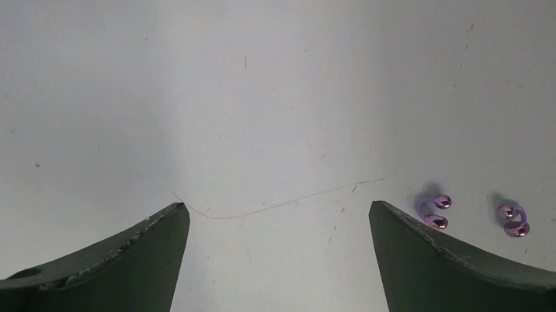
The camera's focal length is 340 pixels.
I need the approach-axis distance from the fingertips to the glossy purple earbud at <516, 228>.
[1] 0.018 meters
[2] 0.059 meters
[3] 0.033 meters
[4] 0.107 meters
[2] 0.059 meters
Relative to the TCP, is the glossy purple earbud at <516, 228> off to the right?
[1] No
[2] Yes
[2] Yes
